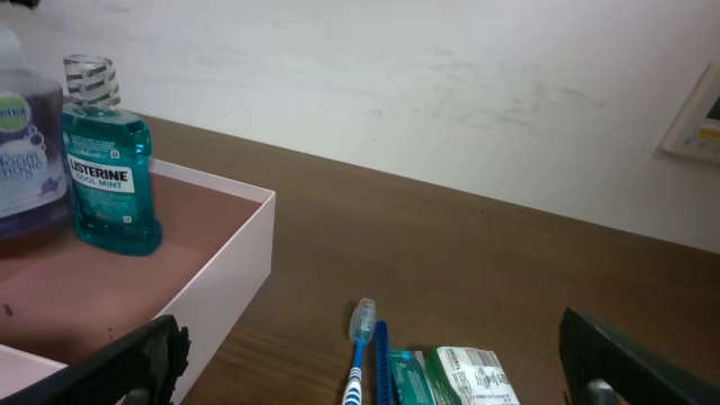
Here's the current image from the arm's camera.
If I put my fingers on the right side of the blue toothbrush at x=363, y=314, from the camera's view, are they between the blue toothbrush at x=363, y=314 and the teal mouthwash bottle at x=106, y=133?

no

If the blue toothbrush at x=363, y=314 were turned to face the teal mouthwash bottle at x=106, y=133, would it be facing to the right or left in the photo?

left

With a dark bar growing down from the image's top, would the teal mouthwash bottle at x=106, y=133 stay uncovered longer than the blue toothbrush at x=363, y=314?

no

